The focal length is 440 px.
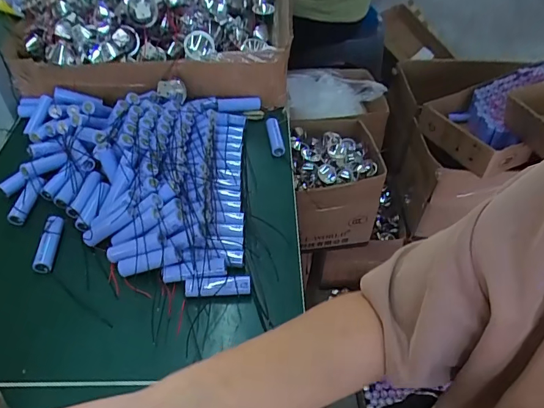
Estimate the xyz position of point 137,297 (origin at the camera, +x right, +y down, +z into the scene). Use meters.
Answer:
(-0.136, 0.094, 0.439)

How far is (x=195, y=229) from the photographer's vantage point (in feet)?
1.458

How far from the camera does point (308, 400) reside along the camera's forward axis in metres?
0.306

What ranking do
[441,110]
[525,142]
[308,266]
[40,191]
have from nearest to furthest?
[40,191], [525,142], [441,110], [308,266]

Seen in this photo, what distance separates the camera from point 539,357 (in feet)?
0.798

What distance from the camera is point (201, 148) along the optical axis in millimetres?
513

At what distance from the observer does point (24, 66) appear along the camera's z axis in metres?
0.597

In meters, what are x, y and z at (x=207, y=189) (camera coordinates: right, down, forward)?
(-0.071, -0.016, 0.482)

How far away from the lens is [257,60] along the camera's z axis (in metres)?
0.591

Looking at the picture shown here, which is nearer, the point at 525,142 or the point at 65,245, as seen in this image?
the point at 65,245

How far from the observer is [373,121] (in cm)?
109.6

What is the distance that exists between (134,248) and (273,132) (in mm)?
245

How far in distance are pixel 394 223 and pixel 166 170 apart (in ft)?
2.801

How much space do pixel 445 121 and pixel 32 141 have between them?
816mm

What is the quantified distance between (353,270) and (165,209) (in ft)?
2.890

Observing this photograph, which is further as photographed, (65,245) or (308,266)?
(308,266)

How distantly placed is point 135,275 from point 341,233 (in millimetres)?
659

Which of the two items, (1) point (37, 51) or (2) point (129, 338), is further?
(1) point (37, 51)

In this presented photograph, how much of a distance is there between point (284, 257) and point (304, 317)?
0.120 meters

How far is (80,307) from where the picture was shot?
16.86 inches

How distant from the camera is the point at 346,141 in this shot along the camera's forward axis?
1.020 meters

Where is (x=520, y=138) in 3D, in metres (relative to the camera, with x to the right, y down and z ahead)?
(0.517, -0.135, 0.906)

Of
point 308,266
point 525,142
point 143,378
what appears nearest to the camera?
point 143,378
